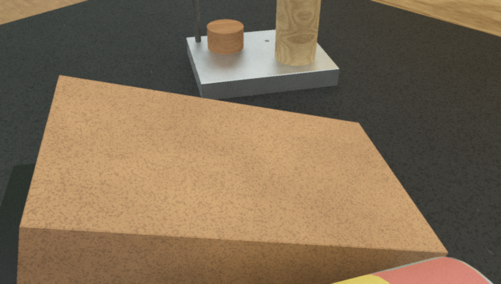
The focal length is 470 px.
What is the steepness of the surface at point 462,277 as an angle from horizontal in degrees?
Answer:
14°
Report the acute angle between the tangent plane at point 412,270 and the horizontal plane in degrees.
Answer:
36°
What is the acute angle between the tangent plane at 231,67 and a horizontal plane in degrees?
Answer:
0°
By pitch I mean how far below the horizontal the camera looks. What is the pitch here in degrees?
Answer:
36°
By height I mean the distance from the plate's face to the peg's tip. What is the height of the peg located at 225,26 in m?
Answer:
0.02 meters
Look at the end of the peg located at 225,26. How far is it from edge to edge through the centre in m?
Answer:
0.03 meters
